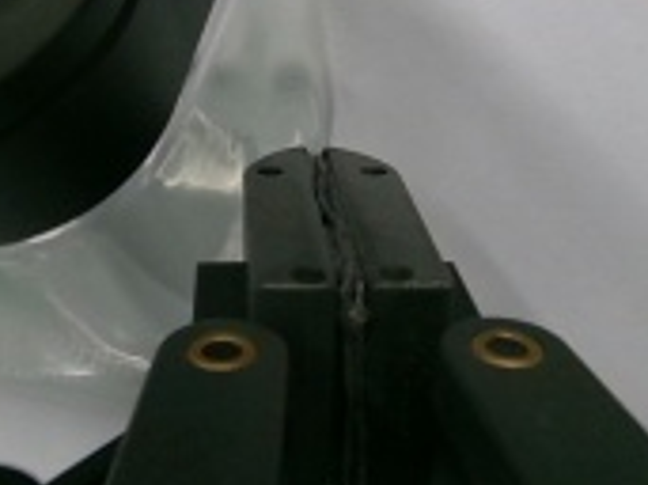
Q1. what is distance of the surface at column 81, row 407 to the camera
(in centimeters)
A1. 12.6

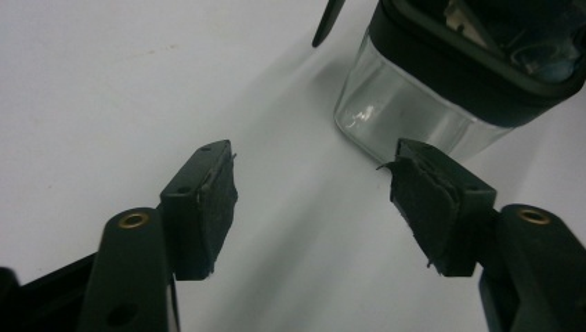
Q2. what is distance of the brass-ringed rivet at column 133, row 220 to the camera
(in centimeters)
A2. 7.2

